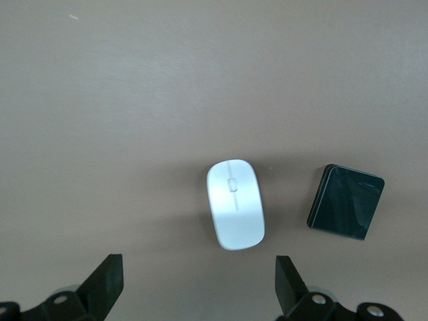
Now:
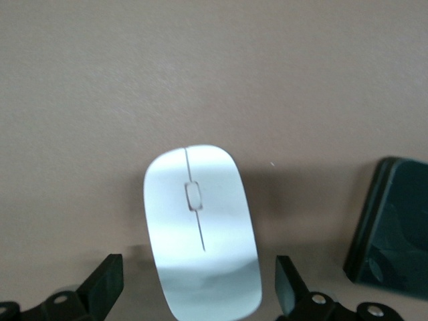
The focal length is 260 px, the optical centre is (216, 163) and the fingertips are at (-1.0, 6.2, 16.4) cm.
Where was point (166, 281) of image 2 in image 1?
[219, 221]
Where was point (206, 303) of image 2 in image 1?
[238, 232]
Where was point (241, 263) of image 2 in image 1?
[255, 214]
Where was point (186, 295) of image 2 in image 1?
[229, 228]
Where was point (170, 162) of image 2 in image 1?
[221, 168]
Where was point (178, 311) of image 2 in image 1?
[223, 236]
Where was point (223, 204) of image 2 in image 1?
[247, 189]
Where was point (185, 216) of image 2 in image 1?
[228, 194]
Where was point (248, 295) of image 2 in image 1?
[258, 228]
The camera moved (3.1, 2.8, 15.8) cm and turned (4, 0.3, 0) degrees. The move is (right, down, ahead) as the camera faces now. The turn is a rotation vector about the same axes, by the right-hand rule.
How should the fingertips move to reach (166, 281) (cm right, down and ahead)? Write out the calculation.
Same point in image 1: (219, 221)
Lens distortion: small
With the camera's turn undone = (219, 221) rotated by (-4, -0.3, 0) degrees = (218, 240)
Parallax in x = 218 − 166 = 52 px
Pixels from centre = 218 − 216 = 2 px
Depth = (focal length × move right − pixels from centre × move ahead) ÷ parallax = (260 × 3.1 − 2 × 15.8) ÷ 52 = (806 − 31.6) ÷ 52 = 774.4 ÷ 52 = 14.9 cm
Right of the camera = (x − centre x) × depth ÷ focal length = (166 − 216) × 14.9 ÷ 260 = -2.9 cm
Down from the camera = (y − centre y) × depth ÷ focal length = (281 − 163) × 14.9 ÷ 260 = 6.8 cm
Offset = (right, down, depth) − fingertips = (-2.9, 6.8, 14.9) − (-1.0, 6.2, 16.4) = (-1.9, 0.6, -1.5) cm
Between the fingers? yes
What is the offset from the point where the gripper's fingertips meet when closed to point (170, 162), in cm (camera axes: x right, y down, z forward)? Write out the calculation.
Same point in image 1: (221, 168)
Lens distortion: small
With the camera's turn undone = (221, 168) rotated by (-4, -0.3, 0) degrees = (220, 186)
Parallax in x = 220 − 170 = 50 px
Pixels from centre = 220 − 216 = 4 px
Depth = (focal length × move right − pixels from centre × move ahead) ÷ parallax = (260 × 3.1 − 4 × 15.8) ÷ 50 = (806 − 63.2) ÷ 50 = 742.8 ÷ 50 = 14.9 cm
Right of the camera = (x − centre x) × depth ÷ focal length = (170 − 216) × 14.9 ÷ 260 = -2.6 cm
Down from the camera = (y − centre y) × depth ÷ focal length = (162 − 163) × 14.9 ÷ 260 = -0.1 cm
Offset = (right, down, depth) − fingertips = (-2.6, -0.1, 14.9) − (-1.0, 6.2, 16.4) = (-1.6, -6.3, -1.5) cm
Between the fingers? no
